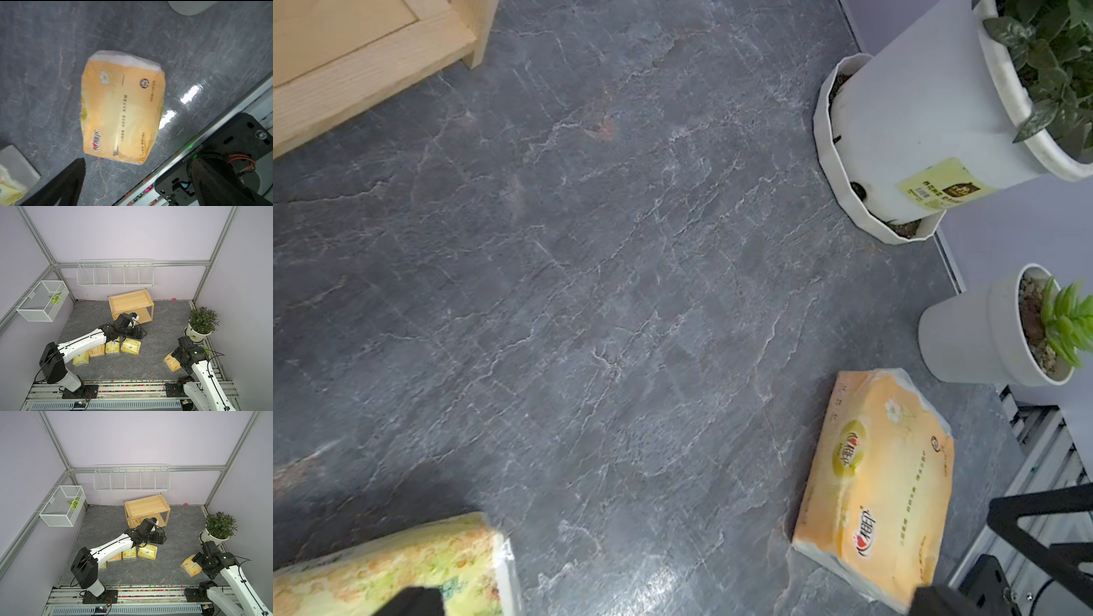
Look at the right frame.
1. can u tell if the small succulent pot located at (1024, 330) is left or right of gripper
right
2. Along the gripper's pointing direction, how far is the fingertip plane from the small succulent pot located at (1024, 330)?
approximately 273 millimetres
